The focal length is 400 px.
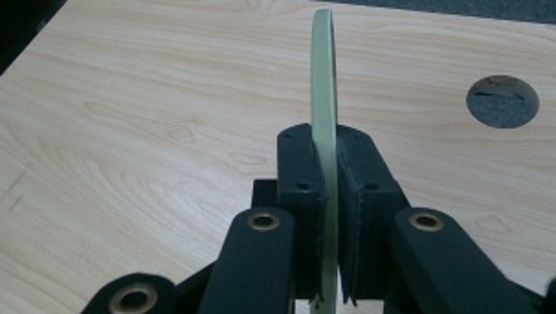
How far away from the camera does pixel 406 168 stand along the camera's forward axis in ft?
0.969

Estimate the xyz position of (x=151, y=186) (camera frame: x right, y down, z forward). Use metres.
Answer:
(-0.110, 0.025, 0.350)

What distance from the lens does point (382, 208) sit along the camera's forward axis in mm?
78

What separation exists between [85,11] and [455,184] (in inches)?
19.29

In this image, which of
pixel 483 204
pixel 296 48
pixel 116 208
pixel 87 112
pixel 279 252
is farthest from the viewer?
pixel 87 112

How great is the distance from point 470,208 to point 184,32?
33.7cm

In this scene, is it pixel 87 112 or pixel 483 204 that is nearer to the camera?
pixel 483 204

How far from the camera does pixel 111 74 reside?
438mm

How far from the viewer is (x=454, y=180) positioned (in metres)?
0.281

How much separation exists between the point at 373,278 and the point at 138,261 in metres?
0.276

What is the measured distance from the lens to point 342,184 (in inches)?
3.48

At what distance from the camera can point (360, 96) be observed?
1.101ft

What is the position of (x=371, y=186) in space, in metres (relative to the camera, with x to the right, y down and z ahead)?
(0.019, 0.006, 0.080)

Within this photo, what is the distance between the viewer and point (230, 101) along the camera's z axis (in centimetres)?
37.2

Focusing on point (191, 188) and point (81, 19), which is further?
point (81, 19)

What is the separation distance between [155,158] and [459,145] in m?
0.256

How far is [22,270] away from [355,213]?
0.362 meters

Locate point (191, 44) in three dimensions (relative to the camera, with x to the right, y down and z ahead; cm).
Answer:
(-9.3, -12.1, 42.5)

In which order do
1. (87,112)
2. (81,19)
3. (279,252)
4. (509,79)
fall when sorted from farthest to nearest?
(81,19) > (87,112) > (509,79) > (279,252)

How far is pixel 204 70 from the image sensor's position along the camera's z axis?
1.313 feet

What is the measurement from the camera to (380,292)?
3.24 inches

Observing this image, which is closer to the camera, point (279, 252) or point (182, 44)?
point (279, 252)

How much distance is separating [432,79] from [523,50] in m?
0.076
